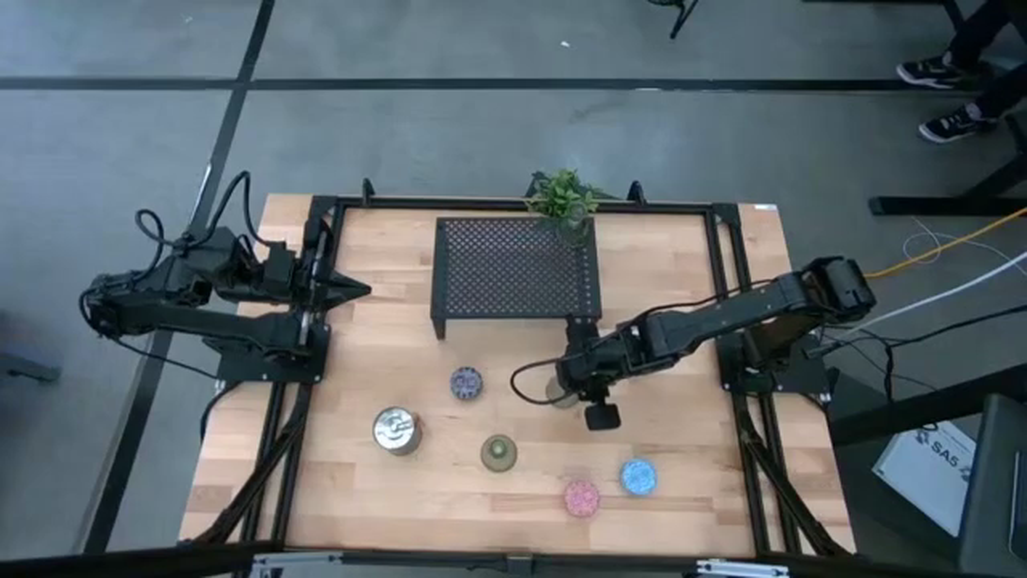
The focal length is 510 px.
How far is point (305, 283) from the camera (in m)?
0.703
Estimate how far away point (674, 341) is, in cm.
72.6
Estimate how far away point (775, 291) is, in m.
0.671
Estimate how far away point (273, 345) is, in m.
0.901
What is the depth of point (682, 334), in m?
0.724
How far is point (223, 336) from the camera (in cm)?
89.5
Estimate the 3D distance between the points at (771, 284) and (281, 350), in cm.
79.9
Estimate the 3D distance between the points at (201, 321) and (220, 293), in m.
0.235
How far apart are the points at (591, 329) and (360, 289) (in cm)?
41.2
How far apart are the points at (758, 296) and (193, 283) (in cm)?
74.3
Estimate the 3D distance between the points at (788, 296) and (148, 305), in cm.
98.5
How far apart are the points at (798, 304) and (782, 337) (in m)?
0.208
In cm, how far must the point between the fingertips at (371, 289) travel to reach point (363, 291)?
1.2
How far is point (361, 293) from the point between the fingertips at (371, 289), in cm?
1.5
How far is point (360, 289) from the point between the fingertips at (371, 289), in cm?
1.6
